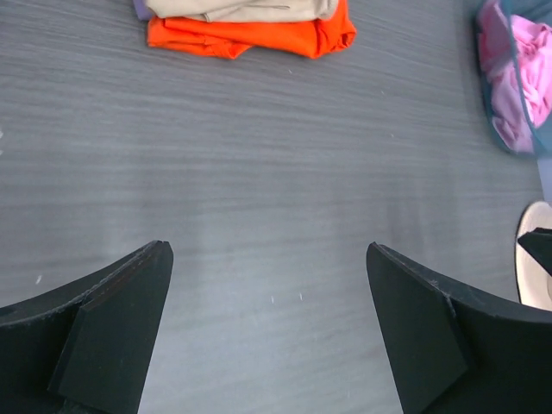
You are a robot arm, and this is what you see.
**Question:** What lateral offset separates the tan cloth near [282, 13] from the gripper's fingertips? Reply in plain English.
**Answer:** 1.2 cm to the right to line up with the tan cloth.

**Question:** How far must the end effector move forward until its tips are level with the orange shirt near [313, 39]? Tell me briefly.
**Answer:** Something like 32.0 cm.

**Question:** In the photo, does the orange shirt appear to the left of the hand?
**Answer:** No

